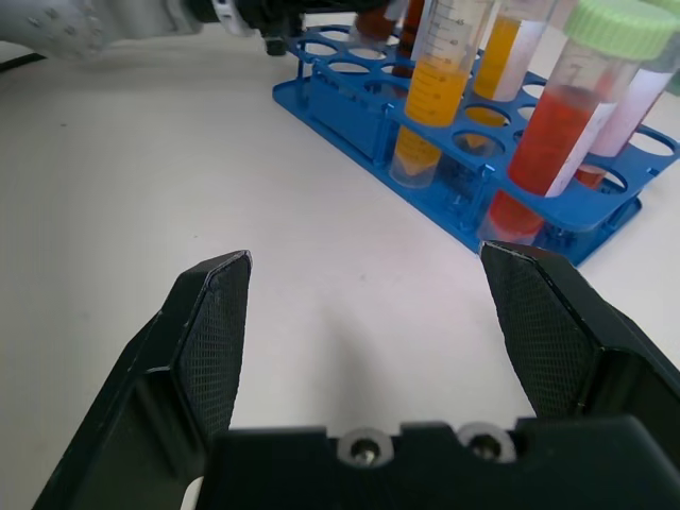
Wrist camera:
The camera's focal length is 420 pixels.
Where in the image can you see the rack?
x=372, y=113
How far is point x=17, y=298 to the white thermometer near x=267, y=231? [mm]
No white thermometer in view, so I can't say.
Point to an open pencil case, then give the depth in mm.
This photo doesn't show any open pencil case.
